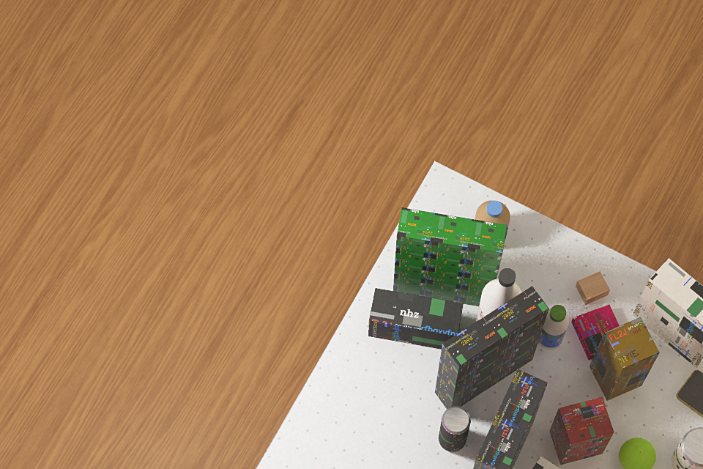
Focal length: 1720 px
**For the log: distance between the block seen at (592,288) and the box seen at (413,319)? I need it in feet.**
1.2 feet

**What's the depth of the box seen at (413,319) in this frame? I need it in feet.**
10.6 feet

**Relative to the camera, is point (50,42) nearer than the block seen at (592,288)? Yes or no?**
No

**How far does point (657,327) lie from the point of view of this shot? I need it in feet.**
10.8 feet

